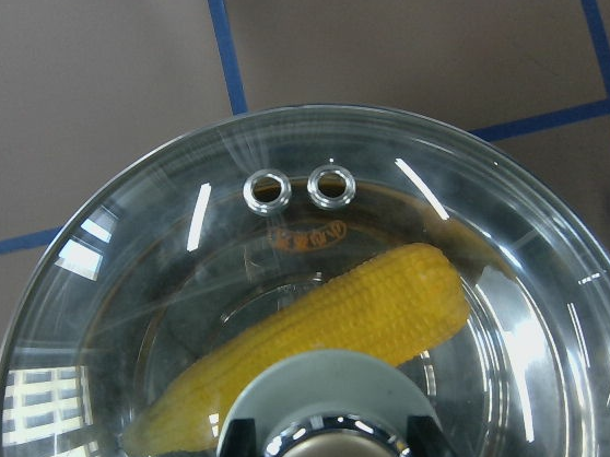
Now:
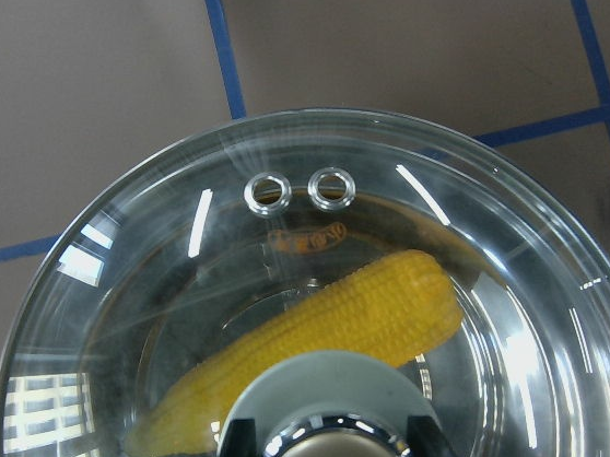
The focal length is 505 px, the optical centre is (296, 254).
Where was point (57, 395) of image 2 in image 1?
[56, 388]
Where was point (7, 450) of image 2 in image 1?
[5, 444]
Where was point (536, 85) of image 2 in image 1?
[542, 77]
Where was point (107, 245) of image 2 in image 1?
[106, 239]
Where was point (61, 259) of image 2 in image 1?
[61, 253]
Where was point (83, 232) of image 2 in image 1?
[83, 226]
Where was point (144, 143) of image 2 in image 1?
[144, 135]
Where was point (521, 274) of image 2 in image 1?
[530, 268]
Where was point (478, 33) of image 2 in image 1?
[483, 23]
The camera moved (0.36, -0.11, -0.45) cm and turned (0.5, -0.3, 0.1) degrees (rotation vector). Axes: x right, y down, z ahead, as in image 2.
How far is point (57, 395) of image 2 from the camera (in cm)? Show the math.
Match in image 1: (56, 388)
Lens distortion: small
With the camera's turn undone = (56, 388) rotated by (-0.5, 0.3, -0.1) degrees = (59, 393)
Shift in x = 59 - 57 = 2 px, too small to triangulate
Depth by eye ≈ 19.7 cm
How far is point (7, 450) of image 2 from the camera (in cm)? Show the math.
Match in image 1: (5, 444)
Lens distortion: small
With the camera's turn undone = (5, 444) rotated by (-0.5, 0.3, -0.1) degrees = (8, 449)
Shift in x = 8 - 7 = 1 px, too small to triangulate
Depth by eye ≈ 18.1 cm
